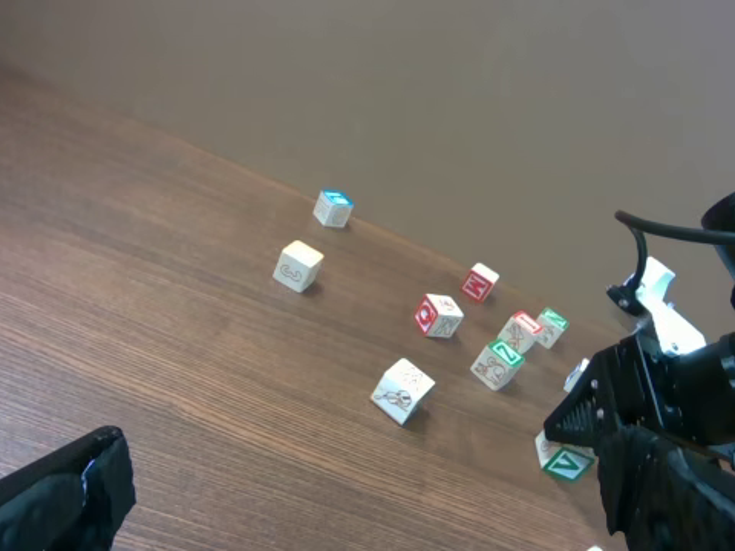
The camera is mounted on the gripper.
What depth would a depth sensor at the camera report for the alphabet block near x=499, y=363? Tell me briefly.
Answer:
It's roughly 42.8 centimeters from the lens.
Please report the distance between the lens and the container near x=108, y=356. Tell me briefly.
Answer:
I can't see the container here.
